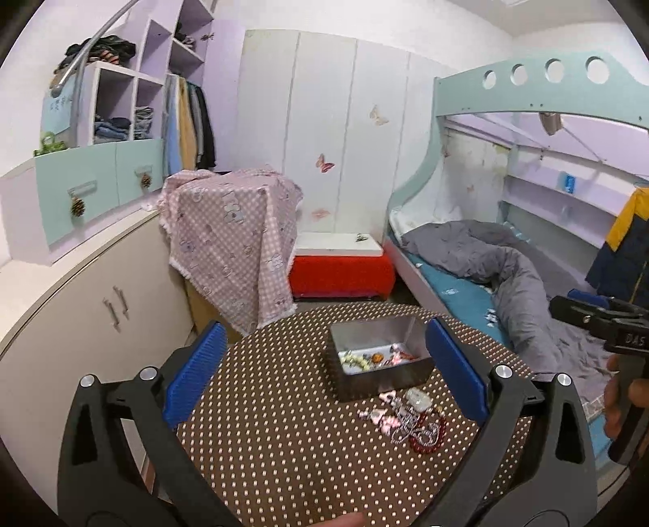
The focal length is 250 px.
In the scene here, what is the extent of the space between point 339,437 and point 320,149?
5.281 feet

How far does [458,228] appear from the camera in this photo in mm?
1509

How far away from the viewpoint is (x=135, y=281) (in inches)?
26.63

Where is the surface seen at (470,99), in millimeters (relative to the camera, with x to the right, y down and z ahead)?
(844, -882, 1085)

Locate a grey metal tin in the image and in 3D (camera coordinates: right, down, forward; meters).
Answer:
(410, 373), at (0.112, 0.162, 0.289)

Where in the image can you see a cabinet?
[81,308]

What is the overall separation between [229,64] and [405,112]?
4.037 feet

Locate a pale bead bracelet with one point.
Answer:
(357, 361)

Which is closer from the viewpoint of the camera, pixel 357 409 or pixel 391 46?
pixel 357 409

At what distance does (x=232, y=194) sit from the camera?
92.5 centimetres

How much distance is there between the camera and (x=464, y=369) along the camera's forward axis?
7.1 centimetres

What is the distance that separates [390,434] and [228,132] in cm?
164.7

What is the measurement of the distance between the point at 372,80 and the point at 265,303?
1541 millimetres

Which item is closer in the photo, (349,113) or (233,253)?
(233,253)

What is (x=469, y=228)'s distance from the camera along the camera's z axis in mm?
1502

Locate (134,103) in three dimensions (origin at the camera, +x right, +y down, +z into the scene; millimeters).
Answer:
(-739, -571, 623)

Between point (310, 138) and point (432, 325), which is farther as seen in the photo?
point (310, 138)

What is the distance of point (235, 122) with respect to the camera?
54.02 inches

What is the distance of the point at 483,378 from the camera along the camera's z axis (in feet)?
0.203

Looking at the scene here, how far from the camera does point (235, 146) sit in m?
1.473

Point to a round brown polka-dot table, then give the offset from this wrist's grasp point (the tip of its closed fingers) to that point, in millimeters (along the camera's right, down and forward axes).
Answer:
(284, 446), offset (-47, 190, 90)
